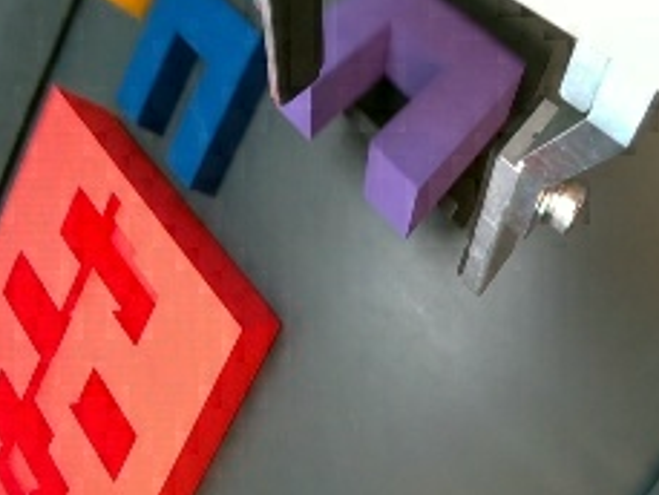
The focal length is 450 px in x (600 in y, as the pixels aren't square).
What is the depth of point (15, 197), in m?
0.369
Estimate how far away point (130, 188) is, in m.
0.323
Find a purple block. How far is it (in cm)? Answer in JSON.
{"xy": [461, 84], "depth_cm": 23.9}
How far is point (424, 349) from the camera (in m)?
0.295
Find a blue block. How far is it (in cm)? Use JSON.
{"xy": [188, 24], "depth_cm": 34.2}
